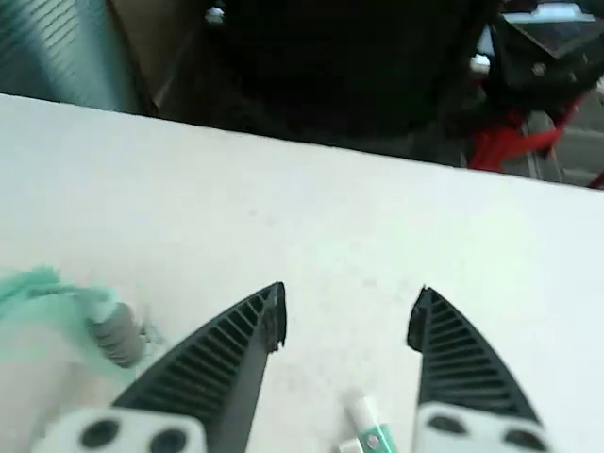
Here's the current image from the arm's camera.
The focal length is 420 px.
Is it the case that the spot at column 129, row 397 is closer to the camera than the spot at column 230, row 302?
yes
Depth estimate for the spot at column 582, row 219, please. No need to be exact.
I'd estimate 42 cm.
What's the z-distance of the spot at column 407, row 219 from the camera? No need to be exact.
About 41 cm.
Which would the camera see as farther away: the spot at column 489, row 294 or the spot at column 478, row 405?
I think the spot at column 489, row 294.
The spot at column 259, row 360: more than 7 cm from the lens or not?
yes
